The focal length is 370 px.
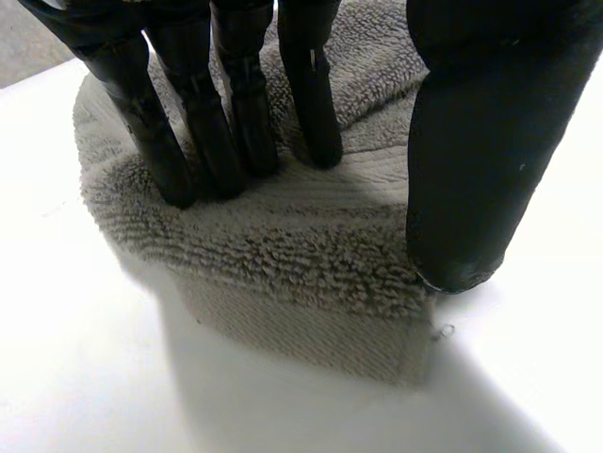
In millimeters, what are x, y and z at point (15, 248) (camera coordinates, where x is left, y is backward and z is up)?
(151, -192, -10)

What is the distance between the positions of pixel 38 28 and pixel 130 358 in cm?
71.3

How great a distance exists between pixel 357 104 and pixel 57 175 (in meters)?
0.21

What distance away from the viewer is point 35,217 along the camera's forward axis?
213mm

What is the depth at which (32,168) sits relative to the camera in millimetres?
281

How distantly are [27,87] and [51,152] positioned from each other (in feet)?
1.18

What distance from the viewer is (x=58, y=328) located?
0.14 metres

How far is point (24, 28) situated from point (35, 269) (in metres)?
0.63

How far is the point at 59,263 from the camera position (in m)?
0.17

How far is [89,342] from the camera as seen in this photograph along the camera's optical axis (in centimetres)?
13.4

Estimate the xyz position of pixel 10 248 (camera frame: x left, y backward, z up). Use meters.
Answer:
(0.154, -0.194, -0.010)

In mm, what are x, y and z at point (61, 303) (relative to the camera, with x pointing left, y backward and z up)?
(100, -152, -31)

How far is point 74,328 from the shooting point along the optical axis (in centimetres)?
14.1

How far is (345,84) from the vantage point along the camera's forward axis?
172 mm

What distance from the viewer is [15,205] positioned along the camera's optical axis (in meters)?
0.24

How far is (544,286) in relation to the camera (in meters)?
0.11
